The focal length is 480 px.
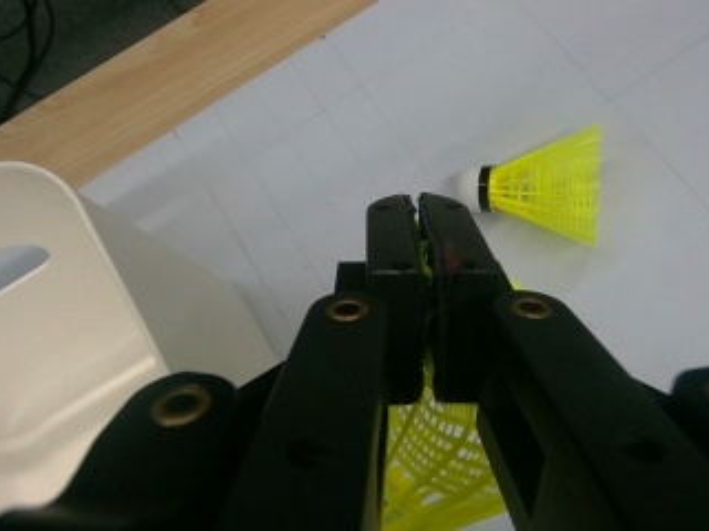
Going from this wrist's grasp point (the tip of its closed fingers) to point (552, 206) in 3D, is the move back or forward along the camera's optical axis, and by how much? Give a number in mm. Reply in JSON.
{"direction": "forward", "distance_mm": 133}

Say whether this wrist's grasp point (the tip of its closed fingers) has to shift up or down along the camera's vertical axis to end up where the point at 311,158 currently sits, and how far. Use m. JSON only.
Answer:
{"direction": "up", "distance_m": 0.065}

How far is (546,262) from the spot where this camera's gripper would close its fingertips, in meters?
0.19

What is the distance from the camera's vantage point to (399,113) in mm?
309

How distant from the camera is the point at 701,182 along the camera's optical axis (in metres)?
0.27

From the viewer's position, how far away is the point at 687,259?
0.26 meters

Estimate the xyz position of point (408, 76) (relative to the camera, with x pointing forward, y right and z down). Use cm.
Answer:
(31.4, 3.6, -12.5)

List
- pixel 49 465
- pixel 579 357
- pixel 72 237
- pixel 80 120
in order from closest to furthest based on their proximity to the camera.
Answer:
pixel 579 357
pixel 72 237
pixel 49 465
pixel 80 120

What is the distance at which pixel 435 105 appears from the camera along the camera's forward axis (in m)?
0.31

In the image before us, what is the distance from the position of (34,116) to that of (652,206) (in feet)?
1.43

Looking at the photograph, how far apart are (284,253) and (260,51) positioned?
161mm

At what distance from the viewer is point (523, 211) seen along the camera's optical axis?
0.26m

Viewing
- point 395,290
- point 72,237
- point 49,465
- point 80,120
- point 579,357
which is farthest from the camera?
point 80,120

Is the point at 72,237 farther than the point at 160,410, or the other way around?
the point at 72,237

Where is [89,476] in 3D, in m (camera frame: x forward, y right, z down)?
(0.053, -0.028, 0.023)

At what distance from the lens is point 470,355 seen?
88mm

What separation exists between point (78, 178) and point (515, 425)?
0.37 meters

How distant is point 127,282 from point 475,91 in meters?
0.24

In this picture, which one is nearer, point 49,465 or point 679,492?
point 679,492

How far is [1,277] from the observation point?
324 millimetres

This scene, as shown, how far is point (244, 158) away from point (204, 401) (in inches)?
10.86

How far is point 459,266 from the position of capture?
8.8 cm

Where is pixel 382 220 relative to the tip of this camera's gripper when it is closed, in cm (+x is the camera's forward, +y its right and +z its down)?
(0.4, -0.6, -0.6)

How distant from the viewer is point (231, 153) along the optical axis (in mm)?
322

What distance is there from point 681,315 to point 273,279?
0.23 metres

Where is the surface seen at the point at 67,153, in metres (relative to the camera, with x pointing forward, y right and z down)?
(0.363, -0.208, -0.081)
